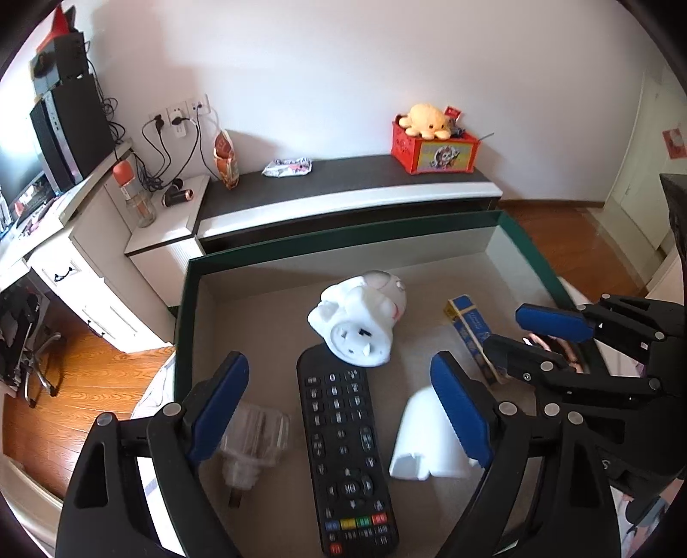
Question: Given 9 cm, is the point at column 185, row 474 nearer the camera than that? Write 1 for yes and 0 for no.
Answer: 1

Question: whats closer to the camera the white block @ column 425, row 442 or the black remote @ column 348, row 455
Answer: The white block

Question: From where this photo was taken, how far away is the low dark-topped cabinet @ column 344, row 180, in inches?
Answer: 35.8 in

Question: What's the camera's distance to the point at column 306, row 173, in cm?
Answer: 94.7 cm

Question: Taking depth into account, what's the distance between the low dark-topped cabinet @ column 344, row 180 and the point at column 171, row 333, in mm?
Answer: 947 mm

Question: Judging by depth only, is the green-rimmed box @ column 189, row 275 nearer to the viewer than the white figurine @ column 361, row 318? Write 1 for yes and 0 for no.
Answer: 0

